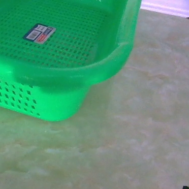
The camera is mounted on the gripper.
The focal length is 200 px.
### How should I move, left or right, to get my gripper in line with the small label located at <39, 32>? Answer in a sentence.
To bring the tool in line with the small label located at <39, 32>, nudge it left.

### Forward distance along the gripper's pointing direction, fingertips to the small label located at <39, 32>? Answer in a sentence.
The gripper's remaining advance to be level with the small label located at <39, 32> is 10.8 in.

